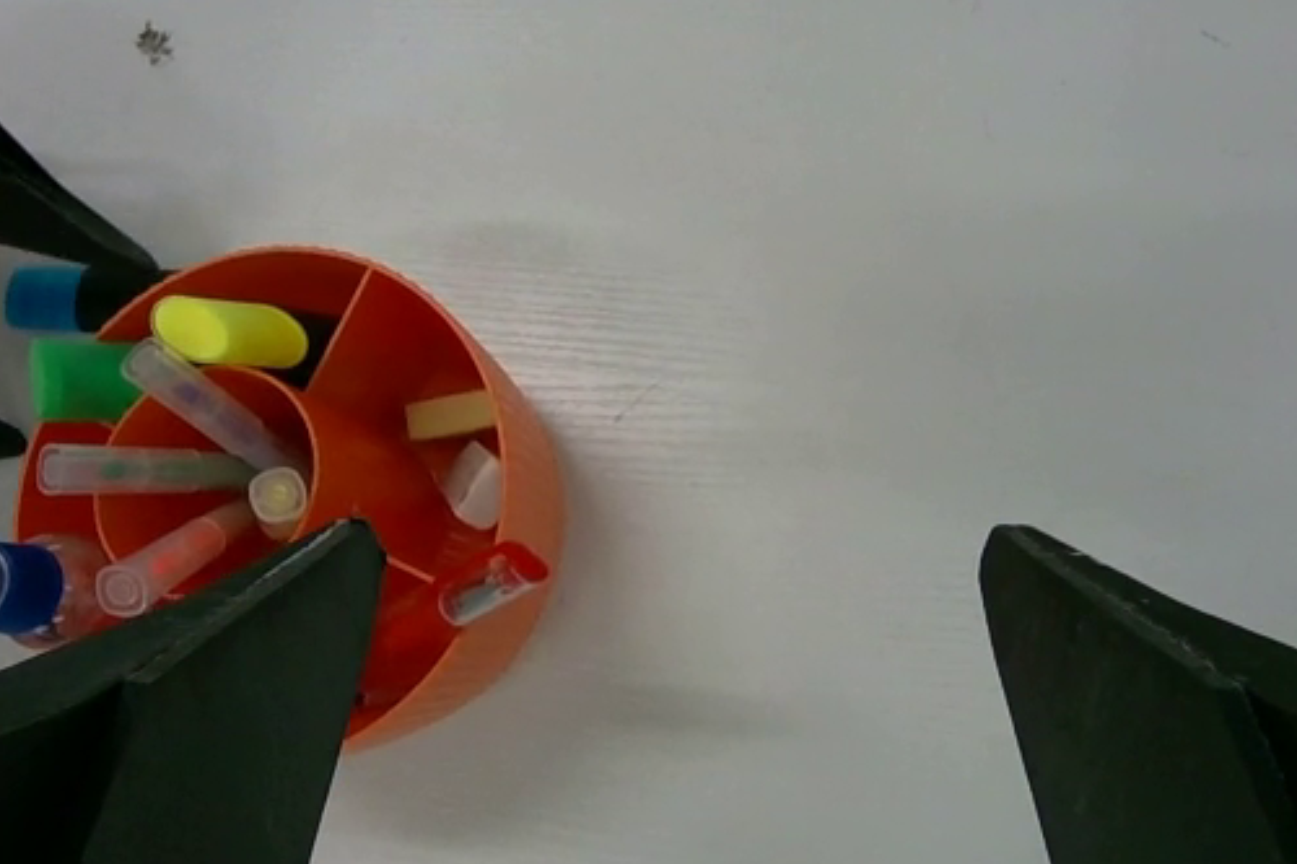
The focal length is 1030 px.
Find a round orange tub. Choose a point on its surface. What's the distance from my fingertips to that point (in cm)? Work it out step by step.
Where the fingertips would meet: pixel (673, 546), depth ≈ 14.9 cm
Round orange tub: pixel (398, 354), depth ≈ 31.5 cm
Ahead = object depth − fingertip depth = 31.5 − 14.9 = 16.6 cm
Right of the fingertips ≈ -8.5 cm
Down from the fingertips ≈ -3.6 cm
Total distance = √(ahead² + right² + down²) = √(16.6² + (-8.5)² + (-3.6)²) = 19.0 cm
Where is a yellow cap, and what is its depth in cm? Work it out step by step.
Location: (211, 330)
Edges: (153, 326), (306, 338)
Size in pixels = √((306 − 153)² + (338 − 326)²) = 153 px
Physical size ≈ 4.2 cm
Distance = focal length × physical size ÷ size in pixels = 1030 × 4.2 ÷ 153 = 28.3 cm
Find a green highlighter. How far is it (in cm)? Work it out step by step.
Location: (79, 382)
Edges: (84, 418), (88, 340)
Size in pixels = √((88 − 84)² + (418 − 340)²) = 78 px
Physical size ≈ 2.3 cm
Distance = focal length × physical size ÷ size in pixels = 1030 × 2.3 ÷ 78 = 30.4 cm
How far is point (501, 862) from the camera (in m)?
0.340
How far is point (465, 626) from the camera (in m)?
0.266
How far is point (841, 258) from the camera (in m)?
0.377
